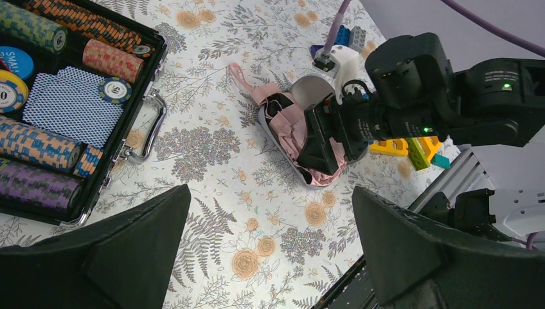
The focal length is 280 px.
(1) Please verify whether the lens is less than 3 cm from pixel (457, 253). Return JSON.
Solution: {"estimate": false}
(2) In this picture, how far from the camera is pixel (529, 212)? (Unit: centimetres) A rough figure will do. Return JSON.
Solution: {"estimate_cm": 41}
(3) What's the camera depth reading for pixel (72, 204)? (Unit: centimetres) A rough figure will do. Return JSON.
Solution: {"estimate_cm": 31}
(4) What is the true 3D distance from pixel (167, 136) to pixel (457, 253)? (Unit: centimetres) A rough figure will do. Return JSON.
Solution: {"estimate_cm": 40}
(5) Can you tell if pixel (167, 136) is closer to the camera than pixel (383, 74)? Return JSON.
Solution: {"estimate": false}
(6) For pixel (83, 156) and pixel (147, 151), whose distance to the camera is larger? Return JSON.
Solution: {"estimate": "pixel (147, 151)"}
